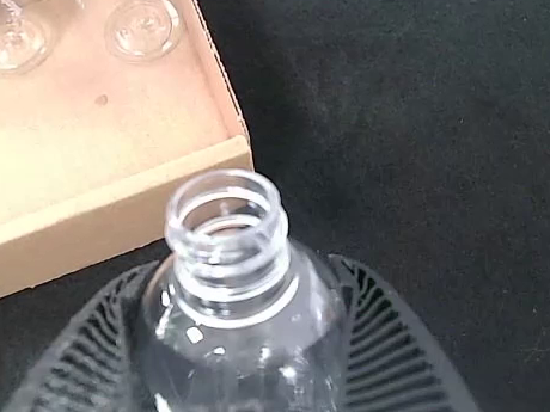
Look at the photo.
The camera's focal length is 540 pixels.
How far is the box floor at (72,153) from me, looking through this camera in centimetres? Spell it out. twenty-four centimetres
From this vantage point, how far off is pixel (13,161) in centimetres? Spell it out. twenty-five centimetres
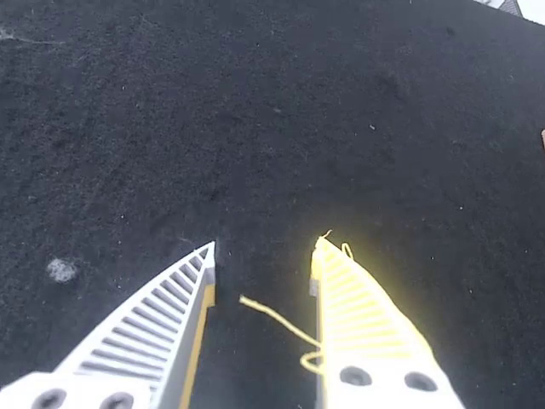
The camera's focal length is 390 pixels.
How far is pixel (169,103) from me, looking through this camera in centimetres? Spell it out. twenty-three centimetres
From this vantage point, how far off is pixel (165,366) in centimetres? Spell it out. eight centimetres
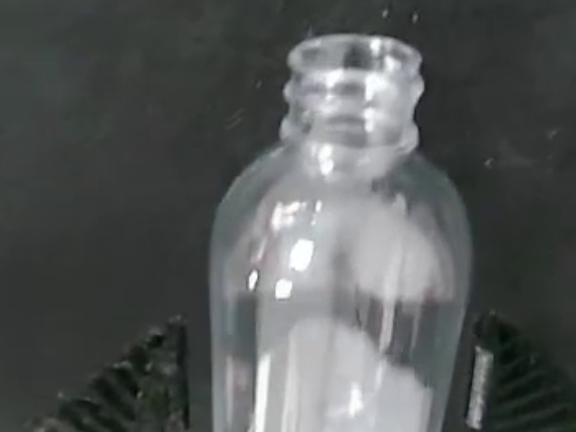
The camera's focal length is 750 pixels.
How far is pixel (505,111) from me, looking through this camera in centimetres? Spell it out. thirteen centimetres
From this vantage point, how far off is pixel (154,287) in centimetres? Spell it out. sixteen centimetres
